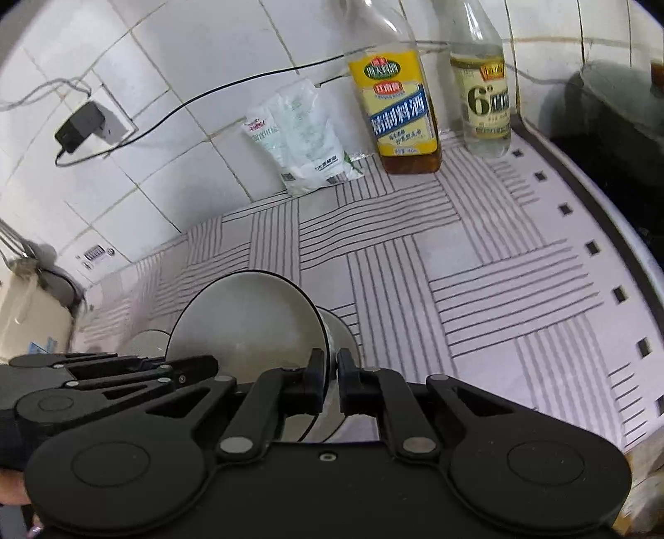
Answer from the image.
Which is nearest the camera out of the surface at 342,167 and the surface at 374,82?
A) the surface at 374,82 B) the surface at 342,167
Answer: A
Depth reading at the surface at 406,160?
A) 7.7 inches B) 13.6 inches
Answer: B
farther from camera: the surface at 352,256 or the surface at 447,305?
A) the surface at 447,305 B) the surface at 352,256
Answer: B
I want to know how far the surface at 447,305 is from the surface at 352,256.
A) 17.6 inches B) 8.9 inches C) 2.3 inches D) 4.5 inches
Answer: D
What's the range from the camera to the surface at 167,260?
A) 57.2 inches B) 32.4 inches C) 18.4 inches D) 100.9 inches
Answer: C
How long would a straight line from the surface at 167,260 to the surface at 342,167 be?
A) 12.6 inches B) 38.9 inches C) 68.5 inches D) 22.1 inches
Answer: A
Let me know the depth of the surface at 389,309.
A) 10.7 inches B) 45.9 inches C) 22.1 inches
Answer: A
What's the spatial distance between the surface at 389,309 and the surface at 406,160?
A) 11.2 inches B) 7.6 inches
Answer: B
